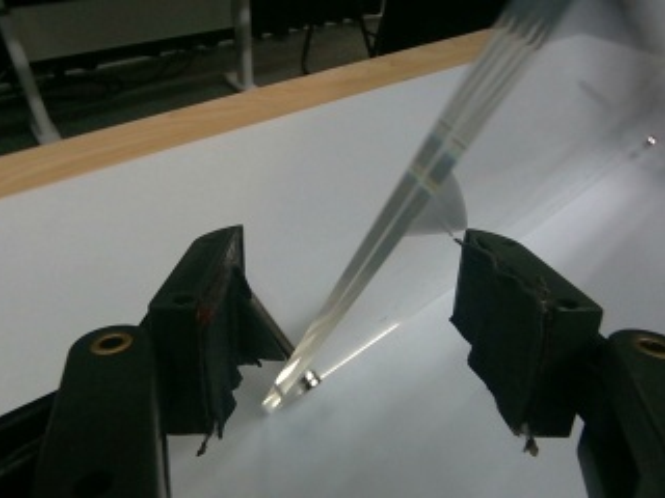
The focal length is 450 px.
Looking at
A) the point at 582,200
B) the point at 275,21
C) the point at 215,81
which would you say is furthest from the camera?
the point at 275,21

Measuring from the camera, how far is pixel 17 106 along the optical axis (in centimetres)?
157.0

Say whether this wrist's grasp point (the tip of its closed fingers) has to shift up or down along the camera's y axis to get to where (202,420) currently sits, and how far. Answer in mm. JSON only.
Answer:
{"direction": "down", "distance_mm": 22}

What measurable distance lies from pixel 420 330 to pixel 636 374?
13.7 centimetres

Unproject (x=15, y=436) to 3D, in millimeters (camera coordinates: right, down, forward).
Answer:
(-45, 26, 61)

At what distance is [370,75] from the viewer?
46.5cm

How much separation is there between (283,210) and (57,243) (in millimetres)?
118

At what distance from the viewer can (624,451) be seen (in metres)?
0.065

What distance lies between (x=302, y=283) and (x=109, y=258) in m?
0.096

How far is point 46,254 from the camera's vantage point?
215 mm

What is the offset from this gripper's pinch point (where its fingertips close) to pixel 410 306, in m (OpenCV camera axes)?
(0.031, 0.019, 0.094)

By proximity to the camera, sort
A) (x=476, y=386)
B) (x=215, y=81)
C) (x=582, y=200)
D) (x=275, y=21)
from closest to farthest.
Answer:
(x=476, y=386), (x=582, y=200), (x=215, y=81), (x=275, y=21)

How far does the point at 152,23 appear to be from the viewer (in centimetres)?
169.9

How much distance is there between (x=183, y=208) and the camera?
0.818ft

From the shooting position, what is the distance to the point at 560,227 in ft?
0.868

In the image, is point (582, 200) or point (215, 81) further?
point (215, 81)

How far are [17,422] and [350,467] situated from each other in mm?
116

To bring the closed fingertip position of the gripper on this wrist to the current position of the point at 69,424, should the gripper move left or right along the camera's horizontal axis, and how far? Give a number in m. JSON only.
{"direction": "left", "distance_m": 0.036}

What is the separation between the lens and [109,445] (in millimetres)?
51

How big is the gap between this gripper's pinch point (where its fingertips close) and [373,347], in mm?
85

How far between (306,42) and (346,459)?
2.111m

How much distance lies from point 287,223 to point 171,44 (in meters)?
1.898

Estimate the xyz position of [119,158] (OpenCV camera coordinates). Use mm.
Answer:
(-153, -65, 316)

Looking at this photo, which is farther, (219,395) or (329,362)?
(329,362)

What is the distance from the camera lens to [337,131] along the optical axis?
1.078 feet

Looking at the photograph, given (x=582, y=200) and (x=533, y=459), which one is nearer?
(x=533, y=459)

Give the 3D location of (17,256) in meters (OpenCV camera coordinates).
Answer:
(-0.154, 0.004, 0.212)
